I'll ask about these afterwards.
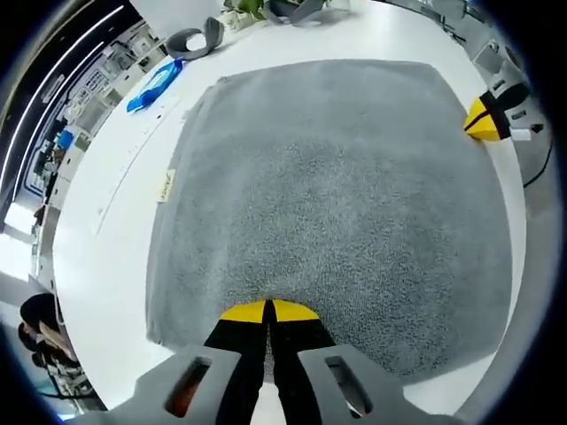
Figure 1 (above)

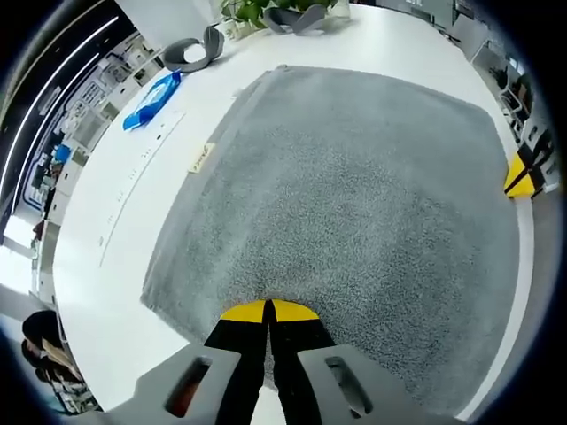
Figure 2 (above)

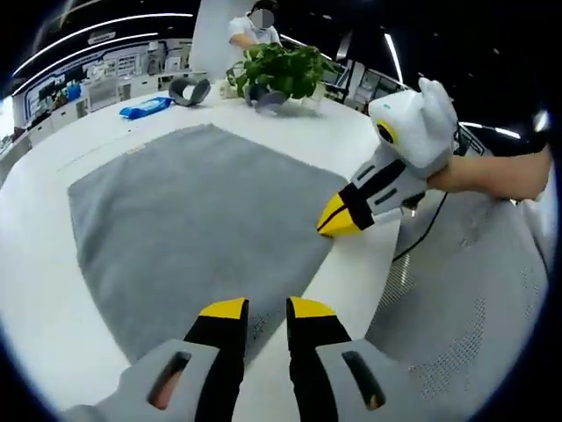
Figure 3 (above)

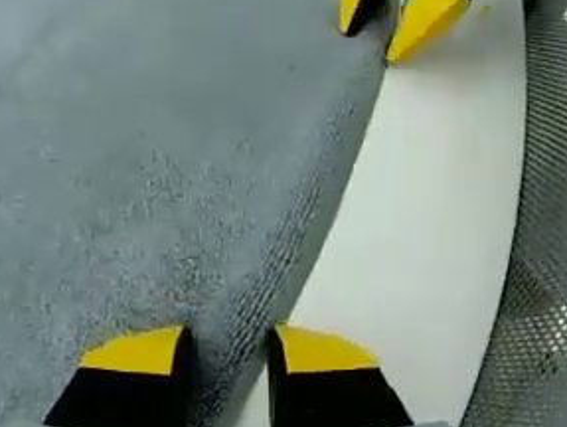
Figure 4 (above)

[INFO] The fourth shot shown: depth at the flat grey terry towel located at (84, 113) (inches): 6.4
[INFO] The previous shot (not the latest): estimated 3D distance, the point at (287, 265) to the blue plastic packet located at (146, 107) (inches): 24.2
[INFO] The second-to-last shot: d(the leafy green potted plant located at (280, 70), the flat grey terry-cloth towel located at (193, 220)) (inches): 23.8
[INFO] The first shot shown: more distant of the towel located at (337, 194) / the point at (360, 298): towel located at (337, 194)
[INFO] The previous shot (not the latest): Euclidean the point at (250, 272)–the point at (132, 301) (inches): 4.5
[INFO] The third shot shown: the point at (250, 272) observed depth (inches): 6.4
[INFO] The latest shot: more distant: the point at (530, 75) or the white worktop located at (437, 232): point at (530, 75)
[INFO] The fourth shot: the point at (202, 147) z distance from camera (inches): 6.2
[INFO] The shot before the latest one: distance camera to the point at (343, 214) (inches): 7.6
